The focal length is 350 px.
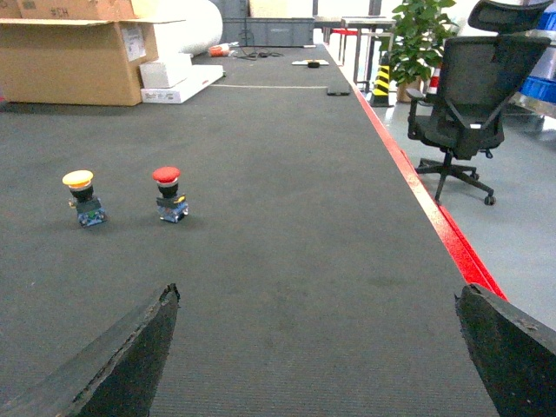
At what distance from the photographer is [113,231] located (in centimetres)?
51.4

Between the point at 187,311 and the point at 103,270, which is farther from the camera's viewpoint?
the point at 103,270

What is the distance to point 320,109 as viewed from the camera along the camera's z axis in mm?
1113

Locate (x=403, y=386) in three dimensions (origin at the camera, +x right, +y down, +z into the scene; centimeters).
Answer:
(10.7, 15.1, 30.9)

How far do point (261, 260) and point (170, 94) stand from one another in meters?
0.911

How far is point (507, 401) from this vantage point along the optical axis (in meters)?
0.079

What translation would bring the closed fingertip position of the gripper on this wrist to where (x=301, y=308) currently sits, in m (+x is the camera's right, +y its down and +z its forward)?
(0.011, 0.079, 0.284)

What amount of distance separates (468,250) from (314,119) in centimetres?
66.1

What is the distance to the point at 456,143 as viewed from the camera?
6.616ft

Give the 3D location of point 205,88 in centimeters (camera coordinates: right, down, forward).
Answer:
(-31.2, -51.6, 139.5)

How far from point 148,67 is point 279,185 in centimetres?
76.9

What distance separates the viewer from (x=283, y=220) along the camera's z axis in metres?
0.548

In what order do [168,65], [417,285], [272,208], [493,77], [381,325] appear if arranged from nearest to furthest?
[381,325] < [417,285] < [272,208] < [168,65] < [493,77]

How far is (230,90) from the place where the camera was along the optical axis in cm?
135.3

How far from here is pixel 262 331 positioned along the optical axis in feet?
1.176

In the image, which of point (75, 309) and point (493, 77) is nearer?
point (75, 309)

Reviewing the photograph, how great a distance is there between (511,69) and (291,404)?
6.974 feet

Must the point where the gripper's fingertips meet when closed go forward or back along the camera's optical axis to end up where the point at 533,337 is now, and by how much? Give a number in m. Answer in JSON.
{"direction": "back", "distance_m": 0.024}

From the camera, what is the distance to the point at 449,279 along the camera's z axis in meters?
0.430

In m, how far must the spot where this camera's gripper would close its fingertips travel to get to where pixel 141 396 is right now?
0.050

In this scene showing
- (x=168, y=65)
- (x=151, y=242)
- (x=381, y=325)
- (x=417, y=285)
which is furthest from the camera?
(x=168, y=65)

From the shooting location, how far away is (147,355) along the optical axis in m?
0.080

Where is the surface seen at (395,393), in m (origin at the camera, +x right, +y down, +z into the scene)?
(0.098, 0.155, 0.303)

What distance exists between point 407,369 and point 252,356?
145mm

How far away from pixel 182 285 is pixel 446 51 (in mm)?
1892

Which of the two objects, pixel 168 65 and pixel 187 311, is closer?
pixel 187 311

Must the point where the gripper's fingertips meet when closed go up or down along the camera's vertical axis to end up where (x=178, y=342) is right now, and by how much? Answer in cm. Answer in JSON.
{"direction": "down", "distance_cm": 10.3}
